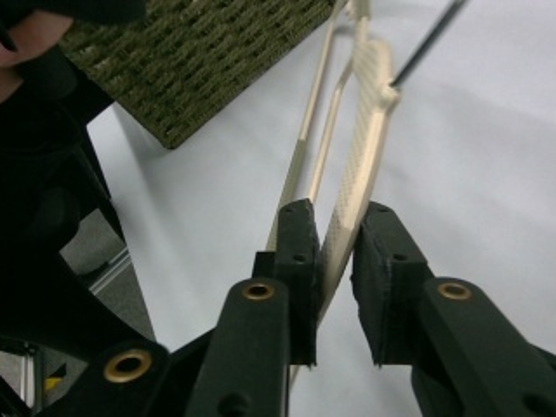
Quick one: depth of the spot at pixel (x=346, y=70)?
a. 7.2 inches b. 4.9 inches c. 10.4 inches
c

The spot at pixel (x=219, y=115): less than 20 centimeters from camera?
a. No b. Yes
a

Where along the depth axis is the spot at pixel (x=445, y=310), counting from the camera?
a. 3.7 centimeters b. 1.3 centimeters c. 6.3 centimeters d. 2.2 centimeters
c

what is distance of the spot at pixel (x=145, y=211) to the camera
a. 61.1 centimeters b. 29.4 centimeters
b

